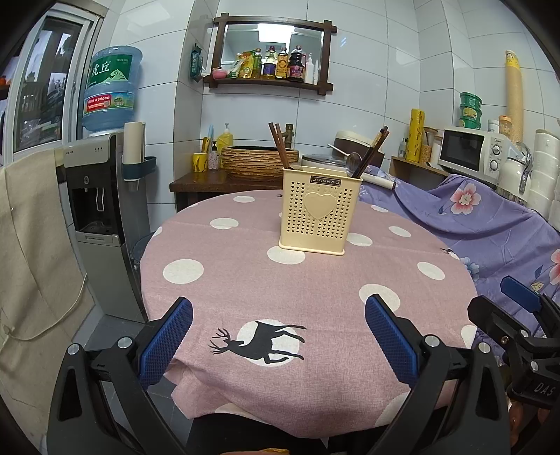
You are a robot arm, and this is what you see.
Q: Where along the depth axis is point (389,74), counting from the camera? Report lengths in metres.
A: Approximately 1.035 m.
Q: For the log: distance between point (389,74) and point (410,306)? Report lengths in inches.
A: roughly 60.8 in
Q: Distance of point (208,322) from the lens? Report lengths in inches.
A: I'd estimate 9.6 in.
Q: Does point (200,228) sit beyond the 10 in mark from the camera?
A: yes
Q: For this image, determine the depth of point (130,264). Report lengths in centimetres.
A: I'd estimate 80.9 cm.
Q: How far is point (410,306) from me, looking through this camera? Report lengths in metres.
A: About 0.286 m.
